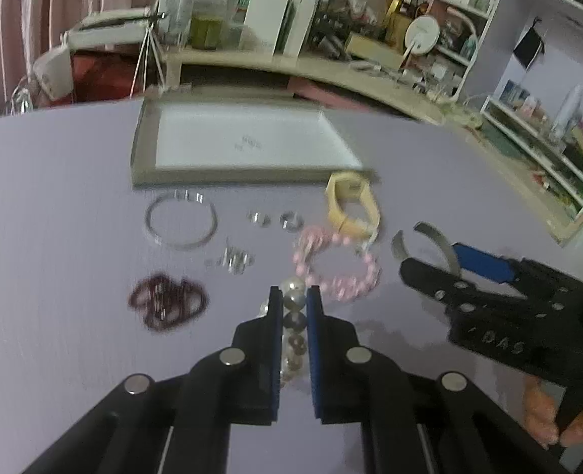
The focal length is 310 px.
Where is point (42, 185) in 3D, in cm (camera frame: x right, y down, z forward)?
(-28.5, -5.4, 26.6)

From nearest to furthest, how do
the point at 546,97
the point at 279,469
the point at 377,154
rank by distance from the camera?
the point at 279,469, the point at 377,154, the point at 546,97

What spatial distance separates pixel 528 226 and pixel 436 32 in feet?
2.602

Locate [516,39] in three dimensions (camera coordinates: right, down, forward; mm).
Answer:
(853, -730, 754)

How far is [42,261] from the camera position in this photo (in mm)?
212

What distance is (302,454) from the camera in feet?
0.572

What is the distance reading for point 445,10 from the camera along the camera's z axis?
2.809 feet

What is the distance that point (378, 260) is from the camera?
1.039ft

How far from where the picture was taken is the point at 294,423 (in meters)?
0.189

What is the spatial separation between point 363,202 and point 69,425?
1.195 feet

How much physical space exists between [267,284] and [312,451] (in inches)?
5.64

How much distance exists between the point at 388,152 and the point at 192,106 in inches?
12.98

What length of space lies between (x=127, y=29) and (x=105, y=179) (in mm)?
480

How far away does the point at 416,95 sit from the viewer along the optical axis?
908 mm

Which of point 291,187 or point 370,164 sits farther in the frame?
point 370,164

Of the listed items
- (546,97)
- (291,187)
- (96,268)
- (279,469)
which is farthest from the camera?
(546,97)

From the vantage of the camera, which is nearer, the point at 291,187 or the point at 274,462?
the point at 274,462

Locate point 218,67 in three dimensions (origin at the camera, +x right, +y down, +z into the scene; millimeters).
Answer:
(-210, -476, 768)

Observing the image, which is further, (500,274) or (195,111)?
(195,111)

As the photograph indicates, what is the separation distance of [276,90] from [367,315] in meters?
0.774

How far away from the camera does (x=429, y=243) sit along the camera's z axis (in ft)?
1.176

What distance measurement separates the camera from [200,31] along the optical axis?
65.3 cm

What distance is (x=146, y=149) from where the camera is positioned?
0.343m
